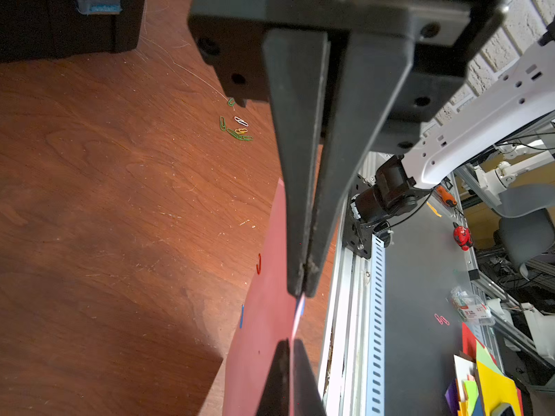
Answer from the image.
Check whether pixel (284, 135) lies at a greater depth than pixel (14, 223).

no

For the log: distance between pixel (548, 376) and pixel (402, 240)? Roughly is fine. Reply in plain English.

Approximately 64 cm.

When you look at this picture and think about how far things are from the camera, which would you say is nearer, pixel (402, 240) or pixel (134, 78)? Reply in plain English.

Looks like pixel (134, 78).

